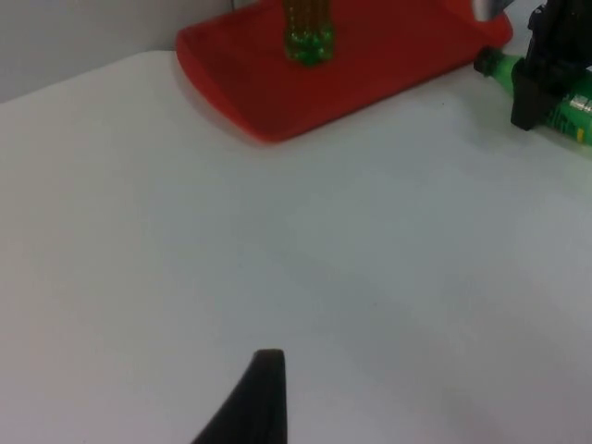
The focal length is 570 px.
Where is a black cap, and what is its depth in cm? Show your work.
Location: (487, 59)
Opposite edges: (480, 71), (495, 48)
Size in pixels = √((495 - 480)² + (71 - 48)²) = 27 px
True size ≈ 3.0 cm
Distance from the camera = focal length × true size / size in pixels = 570 × 3.0 / 27 = 63.3 cm
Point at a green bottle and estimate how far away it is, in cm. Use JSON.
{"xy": [570, 117], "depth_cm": 55.1}
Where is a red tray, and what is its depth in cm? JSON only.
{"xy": [393, 43], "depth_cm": 70.6}
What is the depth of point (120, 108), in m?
0.665
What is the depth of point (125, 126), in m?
0.643
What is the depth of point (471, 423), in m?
0.402
